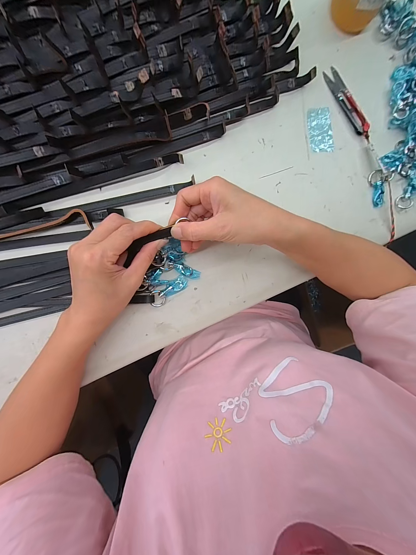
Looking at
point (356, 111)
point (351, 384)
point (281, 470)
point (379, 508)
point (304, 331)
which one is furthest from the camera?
point (304, 331)

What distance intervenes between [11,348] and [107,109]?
326 mm

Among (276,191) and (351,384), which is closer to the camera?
(351,384)

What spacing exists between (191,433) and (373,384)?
0.657 feet

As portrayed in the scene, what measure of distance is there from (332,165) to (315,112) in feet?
0.26

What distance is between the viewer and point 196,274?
0.29 meters

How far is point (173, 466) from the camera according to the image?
0.21m

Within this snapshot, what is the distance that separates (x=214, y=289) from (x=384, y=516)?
0.24 meters

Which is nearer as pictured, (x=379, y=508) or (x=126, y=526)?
(x=379, y=508)

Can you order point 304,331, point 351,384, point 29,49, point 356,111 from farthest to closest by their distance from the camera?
point 304,331, point 356,111, point 29,49, point 351,384

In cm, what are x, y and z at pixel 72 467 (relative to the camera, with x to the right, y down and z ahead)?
(-15.7, 22.0, 24.2)

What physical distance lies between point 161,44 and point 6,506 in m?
0.53

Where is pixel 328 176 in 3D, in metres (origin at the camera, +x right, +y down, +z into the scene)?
(0.182, -0.153, 0.315)

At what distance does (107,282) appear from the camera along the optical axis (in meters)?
0.21

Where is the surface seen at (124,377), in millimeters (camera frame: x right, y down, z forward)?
(-263, 314, 657)

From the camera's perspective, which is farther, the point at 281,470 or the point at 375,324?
the point at 375,324

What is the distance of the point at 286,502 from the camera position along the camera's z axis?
0.16 meters

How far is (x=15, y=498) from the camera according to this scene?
0.20m

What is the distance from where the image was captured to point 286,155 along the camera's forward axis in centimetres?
30.9

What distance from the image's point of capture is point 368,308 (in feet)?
0.90

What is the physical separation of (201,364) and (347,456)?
0.20 meters

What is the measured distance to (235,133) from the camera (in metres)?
0.30

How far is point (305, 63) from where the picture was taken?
307 millimetres
